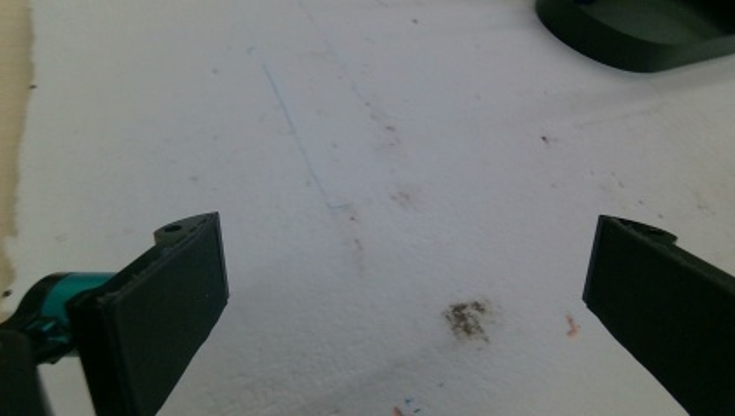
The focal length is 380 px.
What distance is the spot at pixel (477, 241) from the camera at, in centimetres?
20.8 cm

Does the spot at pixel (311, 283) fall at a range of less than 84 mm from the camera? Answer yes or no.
no

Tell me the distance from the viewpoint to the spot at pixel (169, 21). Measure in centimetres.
26.7 cm

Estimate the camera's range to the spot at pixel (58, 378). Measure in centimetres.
12.9 cm

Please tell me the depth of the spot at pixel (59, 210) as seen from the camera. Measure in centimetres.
17.5 cm

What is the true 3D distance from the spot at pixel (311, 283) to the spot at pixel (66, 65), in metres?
0.204 m

